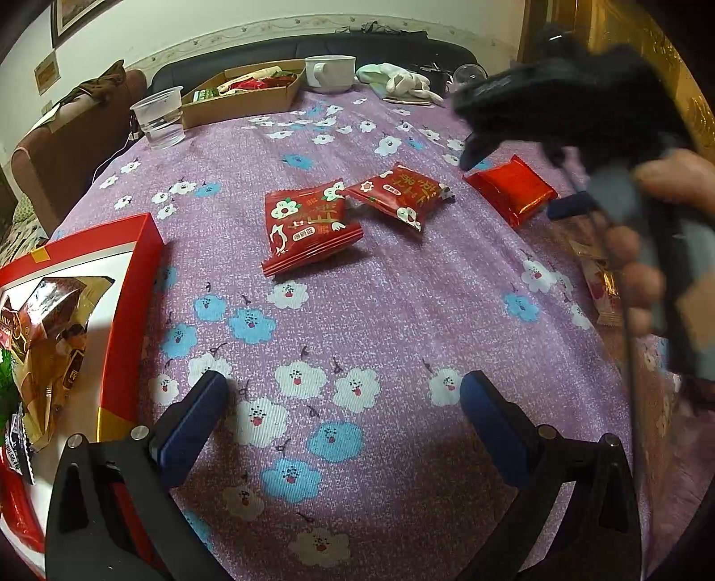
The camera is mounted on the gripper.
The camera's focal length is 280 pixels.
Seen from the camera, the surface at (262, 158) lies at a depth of 22.0 centimeters.
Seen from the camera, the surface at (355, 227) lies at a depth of 13.6 centimeters.
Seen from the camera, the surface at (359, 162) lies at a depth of 21.6 centimeters.
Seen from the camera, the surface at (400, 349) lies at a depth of 12.3 centimeters.
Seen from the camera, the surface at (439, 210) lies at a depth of 18.3 centimeters.
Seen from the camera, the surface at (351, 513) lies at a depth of 8.1 centimeters.
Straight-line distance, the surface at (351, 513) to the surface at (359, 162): 23.7 centimeters.
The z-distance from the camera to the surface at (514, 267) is 15.1 centimeters.
